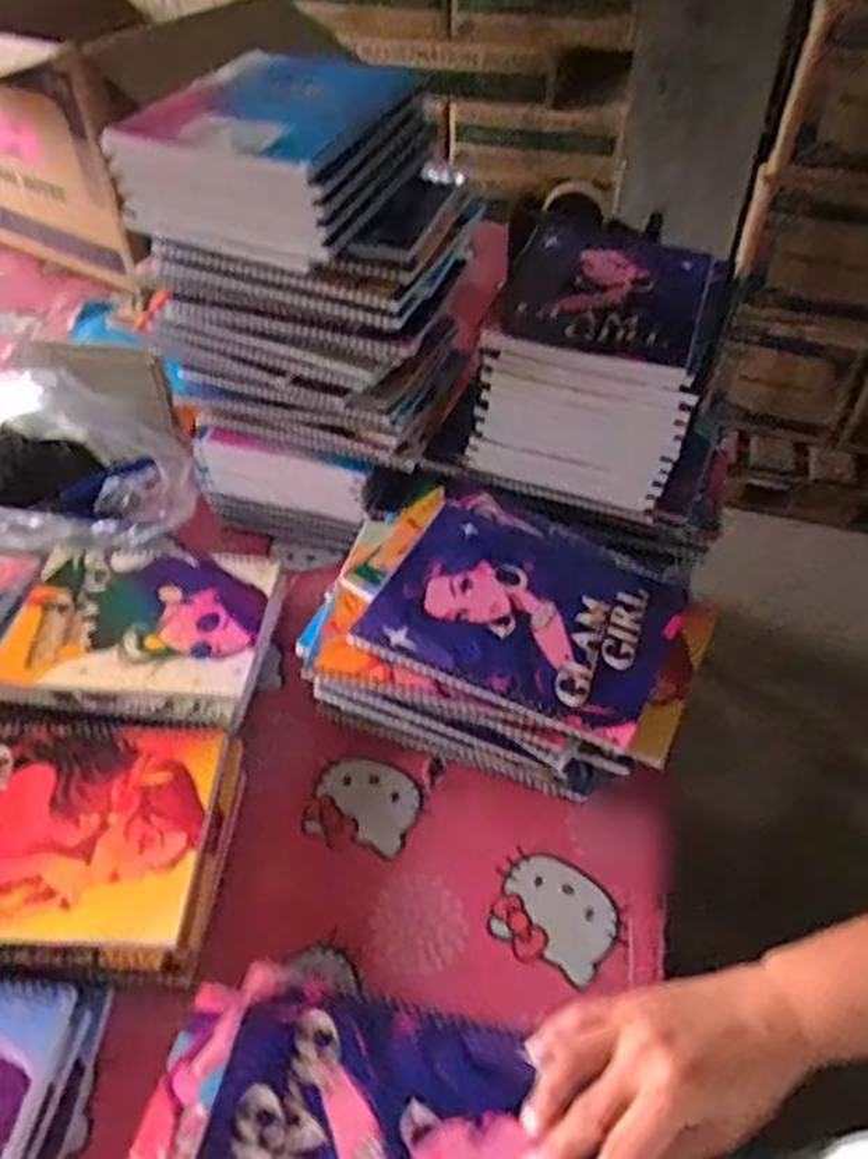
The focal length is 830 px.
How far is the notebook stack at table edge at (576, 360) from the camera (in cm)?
68.9
